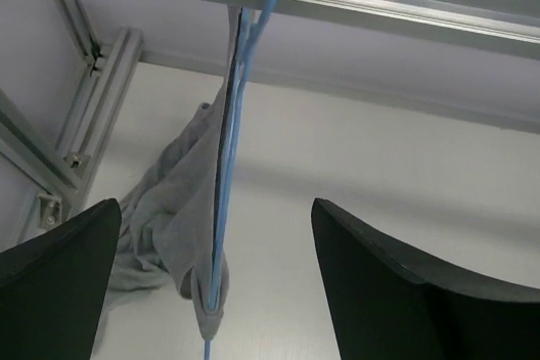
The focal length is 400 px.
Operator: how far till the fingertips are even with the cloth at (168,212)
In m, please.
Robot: 0.216
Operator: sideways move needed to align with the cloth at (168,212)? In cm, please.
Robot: left 6.9
